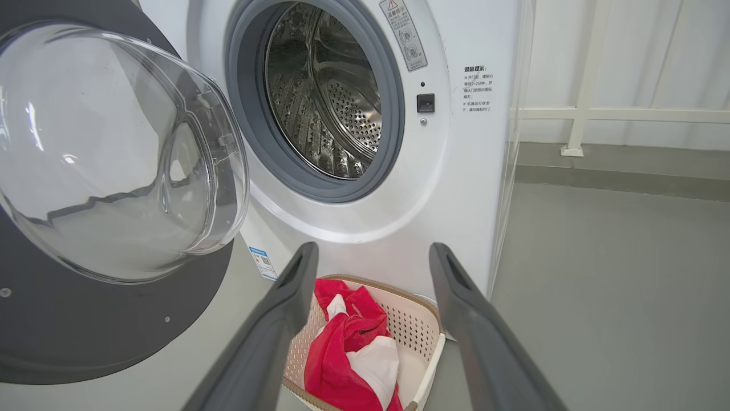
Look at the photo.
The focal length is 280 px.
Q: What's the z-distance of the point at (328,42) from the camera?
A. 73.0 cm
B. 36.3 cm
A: A.
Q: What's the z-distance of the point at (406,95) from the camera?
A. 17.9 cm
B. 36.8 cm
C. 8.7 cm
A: B.
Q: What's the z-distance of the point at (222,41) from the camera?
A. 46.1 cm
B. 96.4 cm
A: A.
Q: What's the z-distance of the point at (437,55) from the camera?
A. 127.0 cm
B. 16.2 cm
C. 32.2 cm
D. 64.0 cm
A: C.
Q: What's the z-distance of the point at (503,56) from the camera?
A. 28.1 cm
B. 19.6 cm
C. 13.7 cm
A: A.
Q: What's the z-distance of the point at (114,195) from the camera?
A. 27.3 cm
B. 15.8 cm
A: A.
